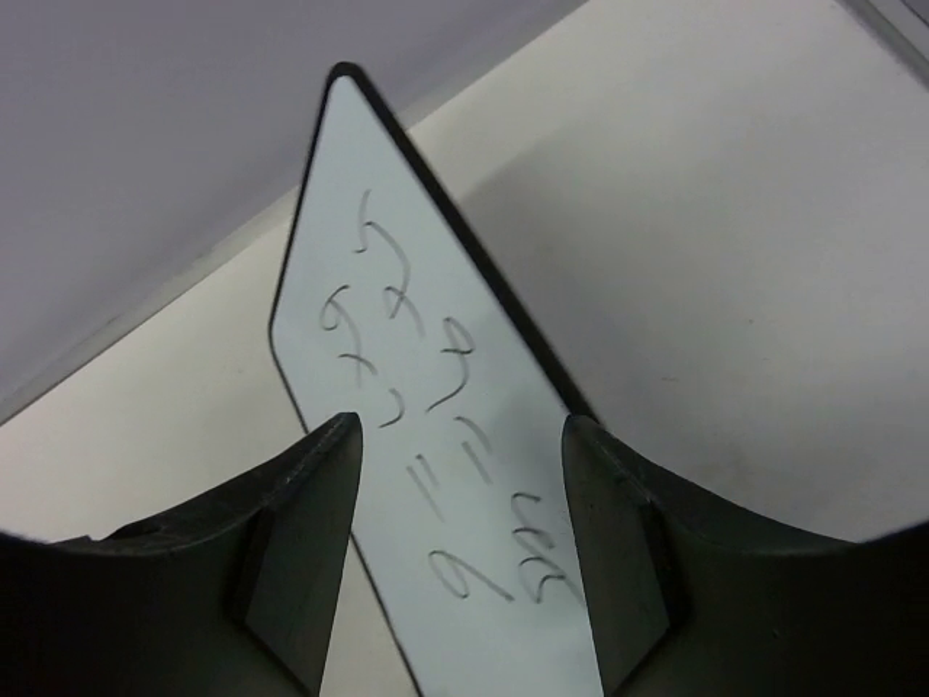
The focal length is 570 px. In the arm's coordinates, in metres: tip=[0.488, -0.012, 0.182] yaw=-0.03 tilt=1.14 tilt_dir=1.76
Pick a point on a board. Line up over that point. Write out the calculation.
Board: at (401, 327)
Where the gripper would land: (511, 432)
Offset right in the image ≈ -0.052 m
Offset up in the image ≈ 0.045 m
Image right, in the arm's axes = (cos(yaw), sin(yaw)) = (cos(-0.03), sin(-0.03)) = (1.000, -0.030)
Image up, in the arm's axes = (-sin(yaw), cos(yaw)) = (0.030, 1.000)
Move = offset right × image right + offset up × image up = -0.052 × (1.000, -0.030) + 0.045 × (0.030, 1.000) = (-0.051, 0.047) m
Target = tip + move = (0.488, -0.012) + (-0.051, 0.047) = (0.437, 0.035) m
Length of the move = √((-0.051)² + 0.047²) = 0.069 m
Lined up before the move (within 0.02 m)? 0.069 ≥ 0.02, so no
